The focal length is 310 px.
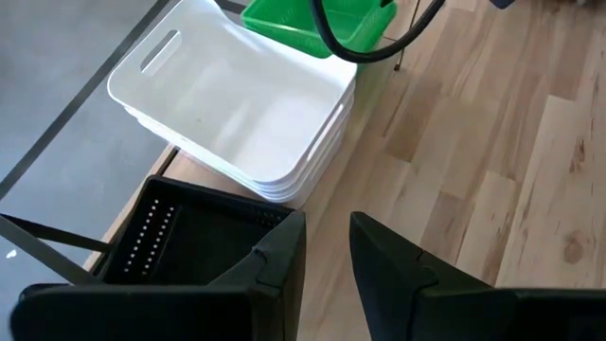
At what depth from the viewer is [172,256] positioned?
1.094 ft

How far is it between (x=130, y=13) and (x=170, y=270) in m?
1.991

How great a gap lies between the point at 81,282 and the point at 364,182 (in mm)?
304

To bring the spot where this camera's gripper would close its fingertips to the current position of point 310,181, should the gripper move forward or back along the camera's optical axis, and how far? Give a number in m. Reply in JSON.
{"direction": "forward", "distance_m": 0.208}

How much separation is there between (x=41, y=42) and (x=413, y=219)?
7.521ft

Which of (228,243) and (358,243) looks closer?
(358,243)

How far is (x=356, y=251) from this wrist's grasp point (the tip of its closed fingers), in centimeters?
1.5

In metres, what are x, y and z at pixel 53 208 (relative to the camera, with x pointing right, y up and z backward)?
(-1.118, -0.156, -1.346)

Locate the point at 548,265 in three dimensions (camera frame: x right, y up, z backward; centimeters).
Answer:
(27.3, -10.3, -34.0)

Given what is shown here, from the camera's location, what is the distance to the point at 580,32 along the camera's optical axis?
0.453 metres

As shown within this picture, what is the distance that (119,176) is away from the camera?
1375mm

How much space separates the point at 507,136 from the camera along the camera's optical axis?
401 mm

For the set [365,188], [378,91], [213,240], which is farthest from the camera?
[378,91]

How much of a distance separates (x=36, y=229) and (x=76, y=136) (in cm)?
155.0

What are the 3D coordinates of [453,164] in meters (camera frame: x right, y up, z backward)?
(0.191, 0.012, -0.395)

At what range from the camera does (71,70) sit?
1.645m

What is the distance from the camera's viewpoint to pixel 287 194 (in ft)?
0.901

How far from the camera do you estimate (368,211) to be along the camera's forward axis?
1.253 feet

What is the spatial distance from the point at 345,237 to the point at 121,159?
1.376 meters

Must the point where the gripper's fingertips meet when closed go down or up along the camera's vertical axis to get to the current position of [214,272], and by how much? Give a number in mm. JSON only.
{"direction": "down", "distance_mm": 89}

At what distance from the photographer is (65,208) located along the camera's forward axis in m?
1.341

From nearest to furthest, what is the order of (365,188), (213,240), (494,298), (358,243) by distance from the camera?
(494,298)
(358,243)
(213,240)
(365,188)

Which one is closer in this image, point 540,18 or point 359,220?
point 359,220

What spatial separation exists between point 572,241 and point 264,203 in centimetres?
35.2

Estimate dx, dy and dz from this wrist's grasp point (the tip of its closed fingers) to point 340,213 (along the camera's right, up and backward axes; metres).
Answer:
(0.034, -0.031, -0.274)

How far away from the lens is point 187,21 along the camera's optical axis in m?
0.324

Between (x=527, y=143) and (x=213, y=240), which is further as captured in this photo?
(x=527, y=143)
